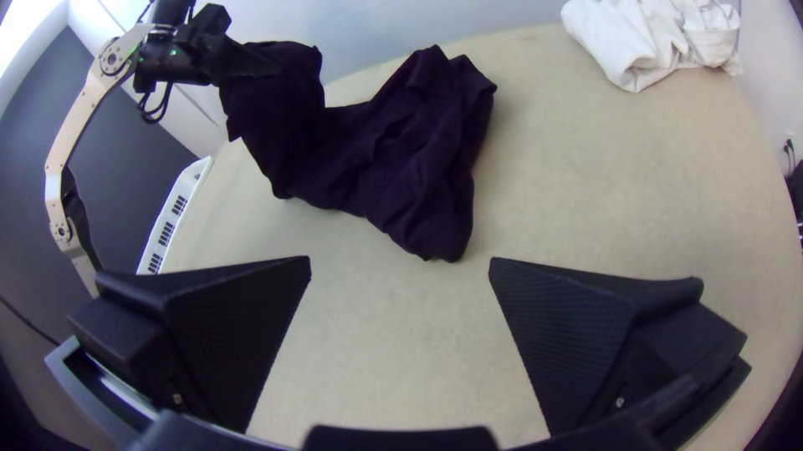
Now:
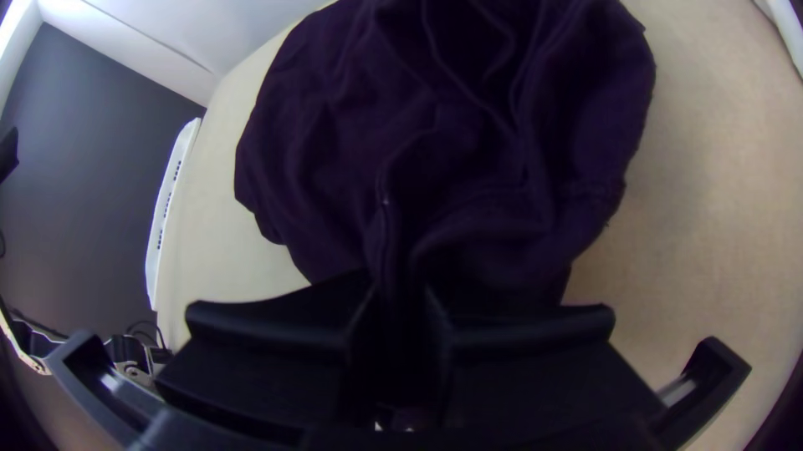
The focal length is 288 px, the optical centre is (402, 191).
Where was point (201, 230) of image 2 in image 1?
[225, 229]
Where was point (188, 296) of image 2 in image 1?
hidden
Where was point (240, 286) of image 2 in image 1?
[272, 246]
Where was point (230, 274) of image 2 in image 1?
[262, 244]
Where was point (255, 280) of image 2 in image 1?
[288, 237]
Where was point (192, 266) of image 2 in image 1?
[212, 257]
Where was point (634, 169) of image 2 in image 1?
[485, 147]
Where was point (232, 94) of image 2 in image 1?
hidden
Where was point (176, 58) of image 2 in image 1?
[187, 104]
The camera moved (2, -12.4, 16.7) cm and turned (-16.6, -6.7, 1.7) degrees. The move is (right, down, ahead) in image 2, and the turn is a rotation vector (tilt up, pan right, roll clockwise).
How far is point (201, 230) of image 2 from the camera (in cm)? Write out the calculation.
Same point in image 1: (225, 229)
Lens distortion: too large to triangulate
Depth ≈ 36.0 cm
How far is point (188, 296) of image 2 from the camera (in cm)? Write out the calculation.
Same point in image 1: hidden, so can't triangulate
Depth ≈ 34.1 cm
